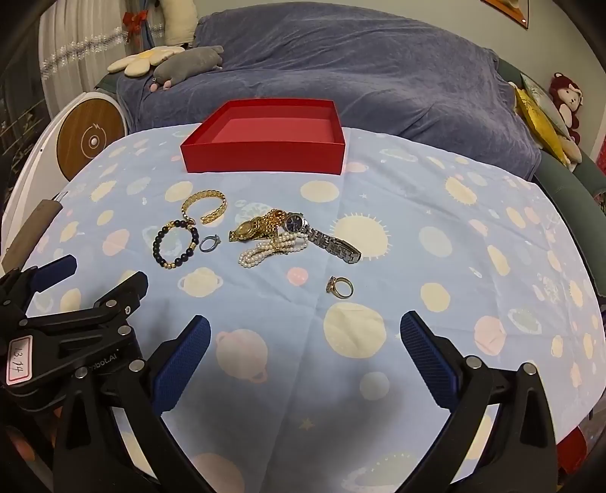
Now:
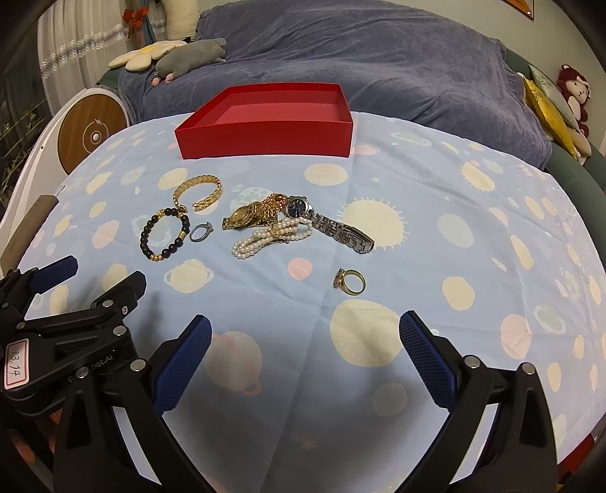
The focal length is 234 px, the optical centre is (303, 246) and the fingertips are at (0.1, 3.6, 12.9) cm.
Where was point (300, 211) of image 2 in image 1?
[297, 226]
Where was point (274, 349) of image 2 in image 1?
[276, 344]
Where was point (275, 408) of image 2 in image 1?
[278, 393]
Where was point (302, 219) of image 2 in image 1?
[299, 233]
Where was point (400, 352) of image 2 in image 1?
[383, 346]
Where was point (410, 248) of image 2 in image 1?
[393, 259]
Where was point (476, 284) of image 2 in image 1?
[452, 289]
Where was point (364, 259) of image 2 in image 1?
[352, 268]
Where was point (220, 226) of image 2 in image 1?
[227, 239]
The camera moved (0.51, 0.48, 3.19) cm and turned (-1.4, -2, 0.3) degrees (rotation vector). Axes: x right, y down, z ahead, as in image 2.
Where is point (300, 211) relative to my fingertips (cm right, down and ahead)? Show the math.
Match in image 1: (297, 226)
Lens distortion: small
Without the rotation = (297, 226) rotated by (1.4, 2, -0.3) degrees = (305, 220)
Disparity in y = 220 − 211 = 9 px, too small to triangulate
Depth ≈ 21.3 cm
Right of the camera = (x − centre x) × depth ÷ focal length = (300 − 303) × 21.3 ÷ 234 = -0.3 cm
Down from the camera = (y − centre y) × depth ÷ focal length = (211 − 246) × 21.3 ÷ 234 = -3.2 cm
Offset = (right, down, depth) − fingertips = (-0.3, -3.2, 21.3) − (0.1, 3.6, 12.9) = (-0.4, -6.8, 8.4) cm
If I closed now, would that point be between the fingertips? no
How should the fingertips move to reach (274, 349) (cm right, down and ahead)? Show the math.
Match in image 1: (276, 344)
Lens distortion: small
Without the rotation = (276, 344) rotated by (1.4, 2, -0.3) degrees = (285, 337)
Disparity in y = 337 − 349 = -12 px
Pixels from centre = 337 − 246 = 91 px
Depth = (focal length × move down − pixels from centre × move ahead) ÷ disparity = (234 × 0.48 − 91 × 3.19) ÷ (-12) = (112.32 − 290.29) ÷ (-12) = -177.97 ÷ (-12) = 14.8 cm
Right of the camera ≈ -2.0 cm
Down from the camera ≈ 7.1 cm
Offset = (right, down, depth) − fingertips = (-2.0, 7.1, 14.8) − (0.1, 3.6, 12.9) = (-2.1, 3.5, 1.9) cm
If I closed now, would that point be between the fingertips? no
